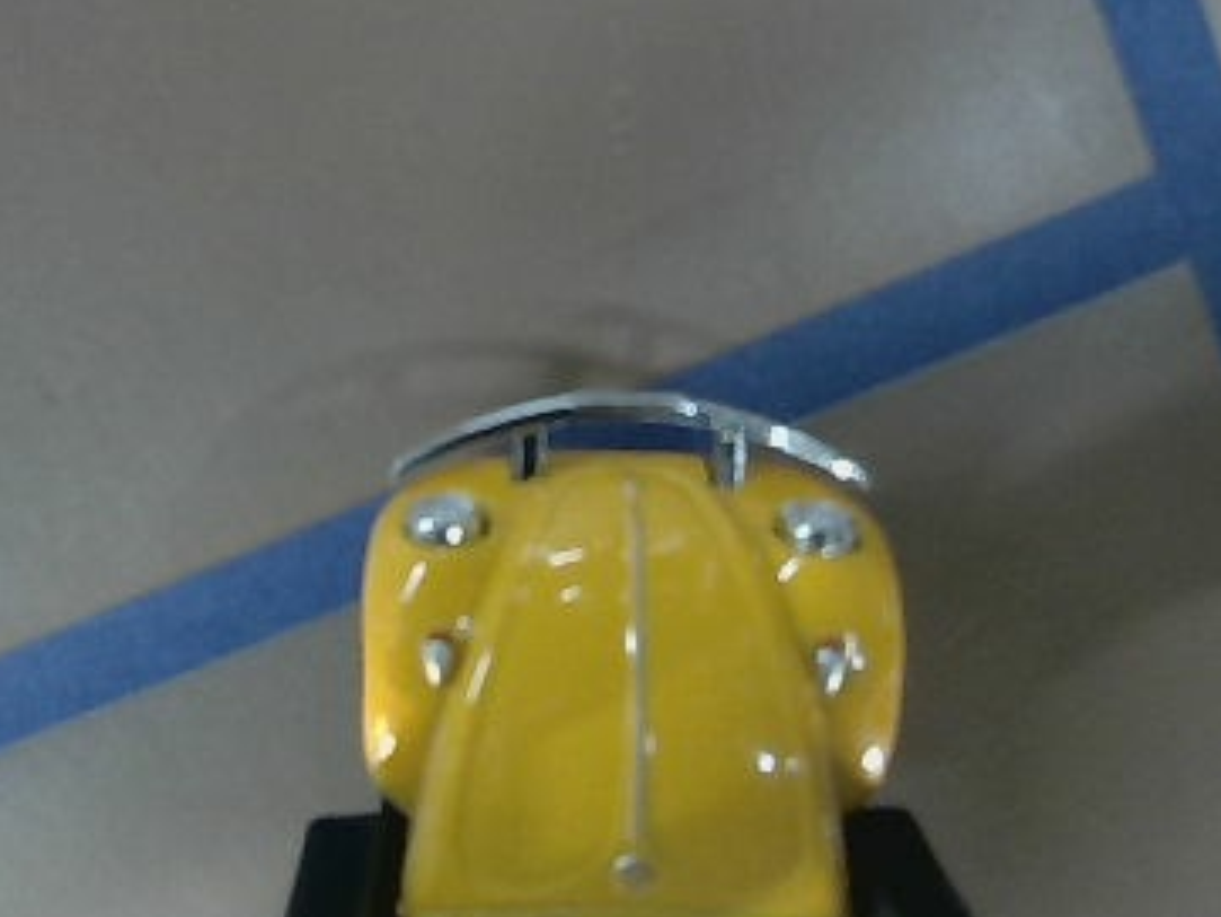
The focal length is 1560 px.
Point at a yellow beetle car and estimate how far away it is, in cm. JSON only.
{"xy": [634, 641], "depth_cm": 13.6}
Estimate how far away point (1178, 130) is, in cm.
17.2
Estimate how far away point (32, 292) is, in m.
0.176
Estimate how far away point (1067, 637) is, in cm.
18.1
